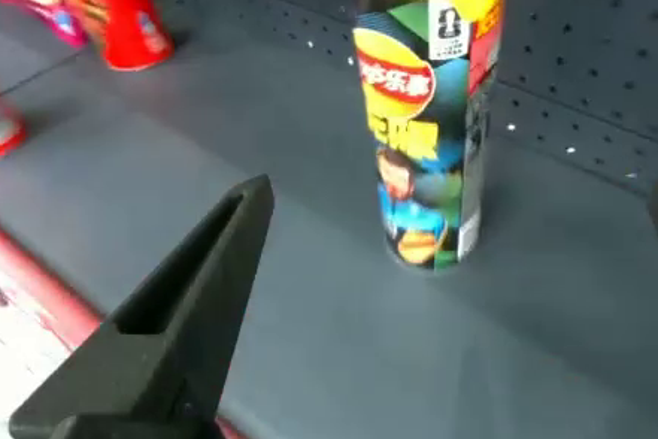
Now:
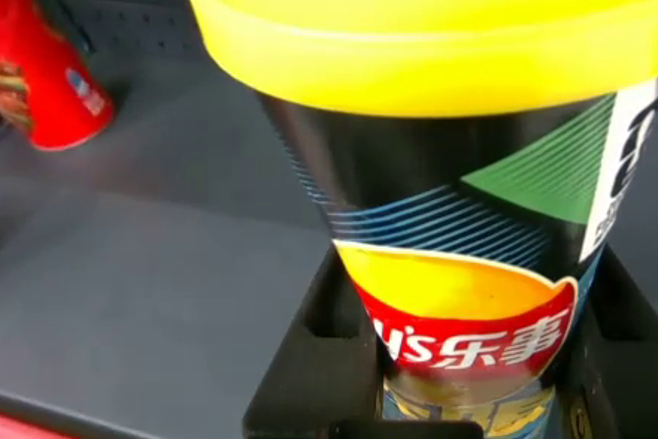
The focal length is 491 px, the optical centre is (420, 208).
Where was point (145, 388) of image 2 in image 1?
[97, 247]
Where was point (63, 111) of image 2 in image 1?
[129, 42]
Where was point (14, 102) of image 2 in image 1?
[97, 27]
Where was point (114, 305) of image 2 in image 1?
[104, 187]
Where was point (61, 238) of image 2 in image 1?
[94, 132]
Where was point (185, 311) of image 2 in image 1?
[147, 205]
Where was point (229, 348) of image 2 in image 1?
[162, 239]
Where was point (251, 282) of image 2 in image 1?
[199, 200]
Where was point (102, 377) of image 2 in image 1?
[75, 230]
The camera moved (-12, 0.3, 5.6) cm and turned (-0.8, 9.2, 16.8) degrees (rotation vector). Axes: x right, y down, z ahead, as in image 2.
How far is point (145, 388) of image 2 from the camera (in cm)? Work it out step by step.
In image 1: (97, 247)
Lens distortion: small
Without the rotation = (97, 247) rotated by (0.8, -9.2, -16.8) degrees = (1, 360)
Disparity in x = 1 - 145 = -144 px
Pixels from centre = 1 - 420 = -419 px
Depth = (focal length · move right - pixels from centre · move ahead) / disparity = (491 · (-12) - (-419) · 5.6) / (-144) = (-5892 - (-2346.4)) / (-144) = -3545.6 / (-144) = 24.6 cm
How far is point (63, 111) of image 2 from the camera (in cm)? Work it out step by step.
In image 1: (129, 42)
Lens distortion: small
Without the rotation = (129, 42) rotated by (0.8, -9.2, -16.8) degrees = (-34, 129)
Disparity in x = -34 - 63 = -97 px
Pixels from centre = -34 - 420 = -454 px
Depth = (focal length · move right - pixels from centre · move ahead) / disparity = (491 · (-12) - (-454) · 5.6) / (-97) = (-5892 - (-2542.4)) / (-97) = -3349.6 / (-97) = 34.5 cm
